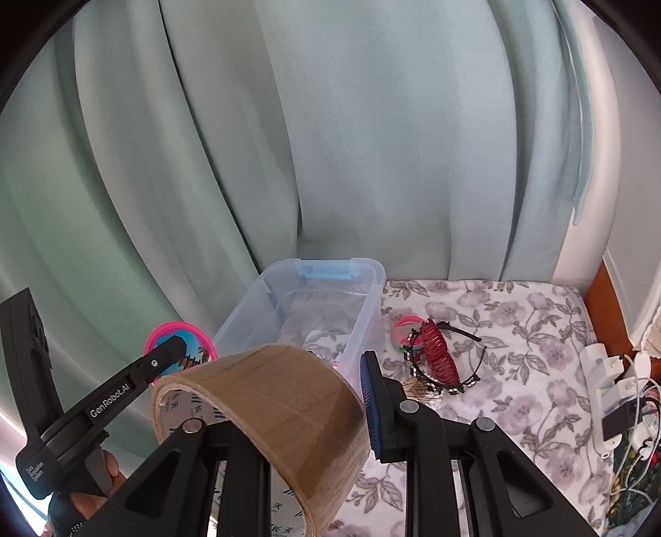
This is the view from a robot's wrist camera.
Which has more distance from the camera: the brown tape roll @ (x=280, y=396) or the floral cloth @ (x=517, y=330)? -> The floral cloth lies farther out.
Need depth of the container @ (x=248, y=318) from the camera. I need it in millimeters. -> The camera is 364 millimeters from the container @ (x=248, y=318).
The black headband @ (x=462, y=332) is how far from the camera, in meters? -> 0.375 meters, roughly.
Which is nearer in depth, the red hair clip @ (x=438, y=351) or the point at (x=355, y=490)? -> The point at (x=355, y=490) is the nearer one.
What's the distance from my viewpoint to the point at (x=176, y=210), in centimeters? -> The depth is 30.4 centimeters.
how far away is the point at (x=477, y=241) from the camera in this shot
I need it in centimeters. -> It's about 36.1 centimeters away.
